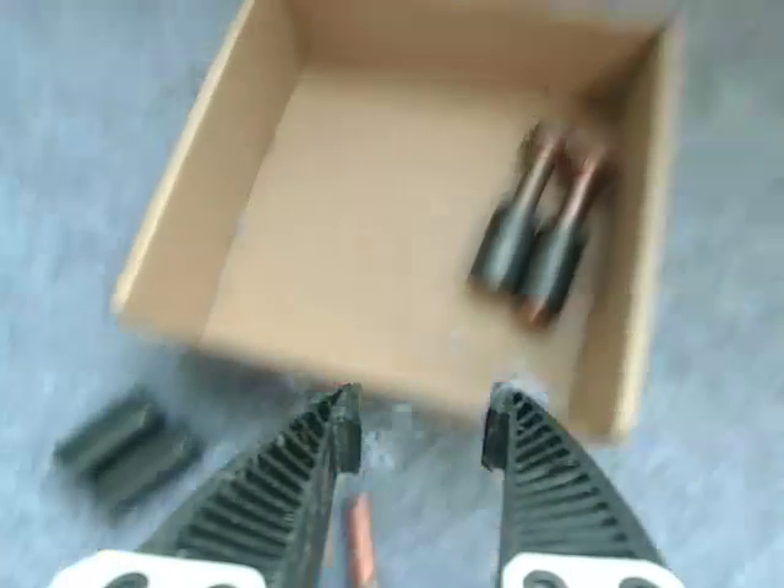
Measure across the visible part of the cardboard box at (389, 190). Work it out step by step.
Real span ≈ 15.4 cm
Edges: (173, 152), (661, 238)
Apparent span = √((661 - 173)² + (238 - 152)²) = 496 px
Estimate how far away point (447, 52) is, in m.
0.233
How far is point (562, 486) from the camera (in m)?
0.091
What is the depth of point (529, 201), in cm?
20.5
